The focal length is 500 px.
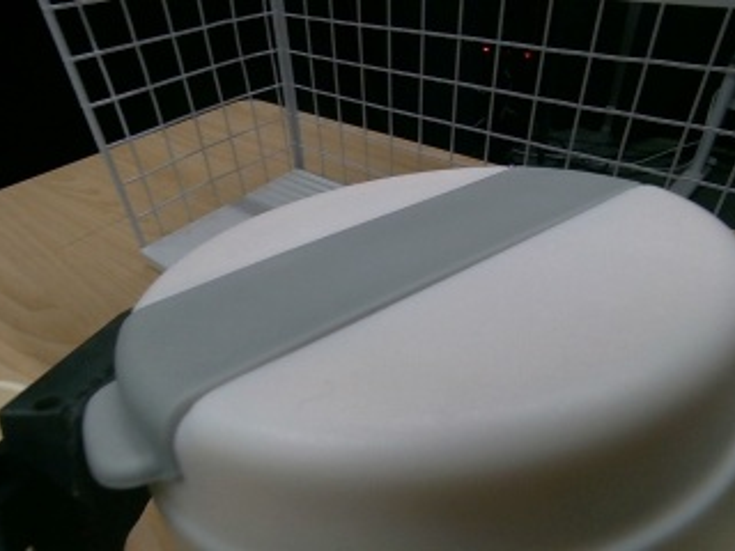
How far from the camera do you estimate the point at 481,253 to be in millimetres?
72

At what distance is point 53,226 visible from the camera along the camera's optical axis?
41.5 centimetres

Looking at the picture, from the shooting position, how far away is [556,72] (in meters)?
1.666

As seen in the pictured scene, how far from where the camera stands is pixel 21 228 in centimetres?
41.4

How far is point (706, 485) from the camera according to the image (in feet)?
0.188

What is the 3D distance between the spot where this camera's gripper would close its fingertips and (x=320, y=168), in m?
0.365

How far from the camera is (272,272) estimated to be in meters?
0.077

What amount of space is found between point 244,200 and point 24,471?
13.63 inches

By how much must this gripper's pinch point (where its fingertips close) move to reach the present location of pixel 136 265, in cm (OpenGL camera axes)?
(-17.8, 1.4, -25.2)

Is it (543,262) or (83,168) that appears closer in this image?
(543,262)

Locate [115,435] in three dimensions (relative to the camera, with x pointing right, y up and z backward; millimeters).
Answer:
(-31, -20, -63)

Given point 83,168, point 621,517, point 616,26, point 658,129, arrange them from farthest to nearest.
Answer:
1. point 658,129
2. point 616,26
3. point 83,168
4. point 621,517

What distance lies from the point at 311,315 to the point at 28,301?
0.348 metres

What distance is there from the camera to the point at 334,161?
471 mm

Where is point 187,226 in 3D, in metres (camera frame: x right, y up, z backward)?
(-0.141, 0.039, -0.393)

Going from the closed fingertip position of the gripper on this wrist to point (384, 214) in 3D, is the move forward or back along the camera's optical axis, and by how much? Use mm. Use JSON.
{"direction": "back", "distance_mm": 24}

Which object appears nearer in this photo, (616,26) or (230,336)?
(230,336)

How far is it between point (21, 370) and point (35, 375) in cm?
1.1

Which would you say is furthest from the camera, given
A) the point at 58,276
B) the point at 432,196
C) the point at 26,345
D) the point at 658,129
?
the point at 658,129

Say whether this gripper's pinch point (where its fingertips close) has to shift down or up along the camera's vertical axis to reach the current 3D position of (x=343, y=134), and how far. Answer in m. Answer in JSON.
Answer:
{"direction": "up", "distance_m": 0.155}

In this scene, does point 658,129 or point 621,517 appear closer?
point 621,517

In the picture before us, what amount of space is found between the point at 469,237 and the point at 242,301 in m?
0.035

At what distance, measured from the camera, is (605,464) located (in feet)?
0.161

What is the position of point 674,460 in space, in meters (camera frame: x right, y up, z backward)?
(0.033, -0.020, -0.053)

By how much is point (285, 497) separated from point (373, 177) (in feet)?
1.339

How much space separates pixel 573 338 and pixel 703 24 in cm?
207.6

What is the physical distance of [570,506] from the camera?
5.0 centimetres
